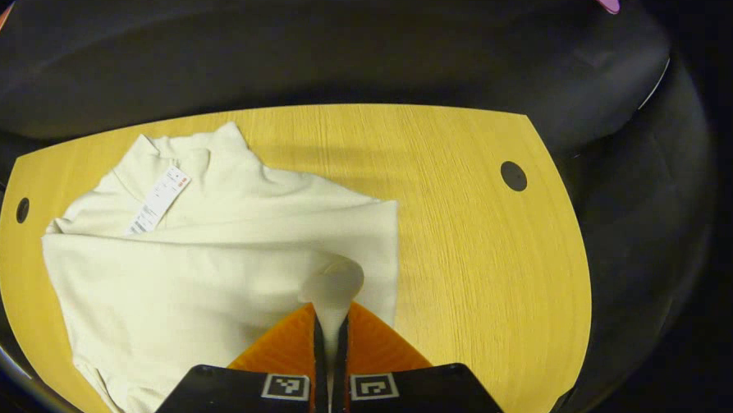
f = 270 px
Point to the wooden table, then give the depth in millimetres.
(469, 240), 320 mm

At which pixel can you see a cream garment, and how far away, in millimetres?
(206, 257), 216 mm

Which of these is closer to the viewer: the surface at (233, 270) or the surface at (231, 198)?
The surface at (233, 270)

